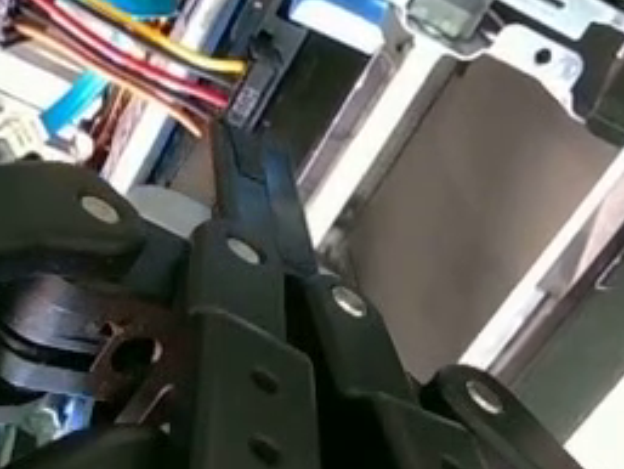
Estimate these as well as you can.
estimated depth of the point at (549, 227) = 22.8 cm
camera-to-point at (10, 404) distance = 10.7 cm
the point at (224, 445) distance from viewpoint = 8.1 cm
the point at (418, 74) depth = 18.5 cm
